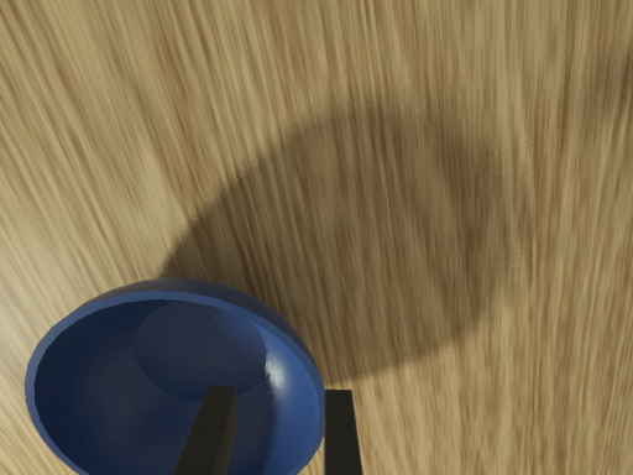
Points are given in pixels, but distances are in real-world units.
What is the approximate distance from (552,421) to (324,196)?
16.0 cm

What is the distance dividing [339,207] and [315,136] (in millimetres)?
27

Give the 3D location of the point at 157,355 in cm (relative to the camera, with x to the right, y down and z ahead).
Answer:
(-6.6, 4.9, 16.9)

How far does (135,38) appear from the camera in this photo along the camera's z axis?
0.403ft

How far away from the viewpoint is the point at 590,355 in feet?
0.591

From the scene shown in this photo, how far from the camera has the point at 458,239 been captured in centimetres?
15.4

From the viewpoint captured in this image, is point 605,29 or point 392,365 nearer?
point 605,29

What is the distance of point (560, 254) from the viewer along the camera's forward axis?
0.518 ft

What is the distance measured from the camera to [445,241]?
154mm

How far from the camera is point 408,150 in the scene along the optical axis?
0.139m

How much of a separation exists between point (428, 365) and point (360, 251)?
0.214 ft

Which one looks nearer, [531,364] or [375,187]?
[375,187]

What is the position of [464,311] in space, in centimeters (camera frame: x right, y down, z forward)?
(6.1, 3.0, 16.8)

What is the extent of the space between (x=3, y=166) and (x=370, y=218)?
12.7 cm

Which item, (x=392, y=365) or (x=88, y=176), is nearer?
(x=88, y=176)

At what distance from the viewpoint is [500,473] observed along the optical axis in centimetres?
21.2

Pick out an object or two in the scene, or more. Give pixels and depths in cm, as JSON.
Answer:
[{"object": "bowl", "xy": [161, 375], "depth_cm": 17.3}]

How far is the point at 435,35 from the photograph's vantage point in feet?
0.408
